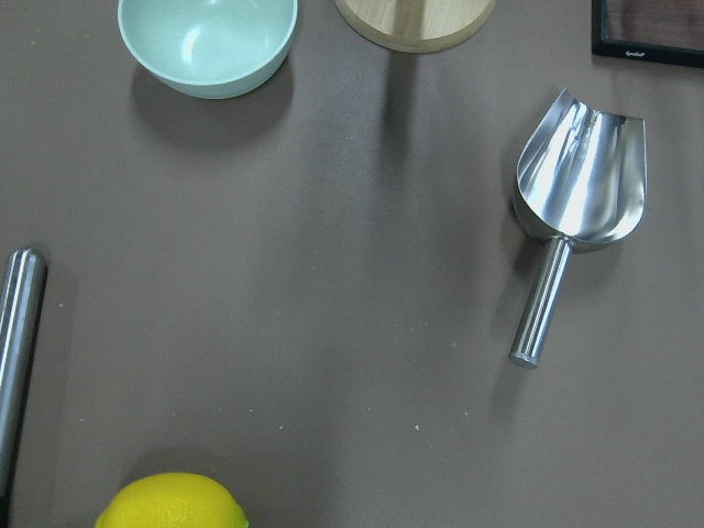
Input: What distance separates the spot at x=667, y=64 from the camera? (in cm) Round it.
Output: 44 centimetres.
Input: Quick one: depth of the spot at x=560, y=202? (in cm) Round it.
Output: 38 centimetres.
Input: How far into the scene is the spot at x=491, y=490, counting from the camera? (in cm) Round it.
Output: 36 centimetres.
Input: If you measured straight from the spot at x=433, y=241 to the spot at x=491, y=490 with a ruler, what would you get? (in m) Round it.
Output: 0.18 metres.
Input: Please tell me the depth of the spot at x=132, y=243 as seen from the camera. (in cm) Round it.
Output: 39 centimetres.
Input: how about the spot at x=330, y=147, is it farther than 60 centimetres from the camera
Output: No.
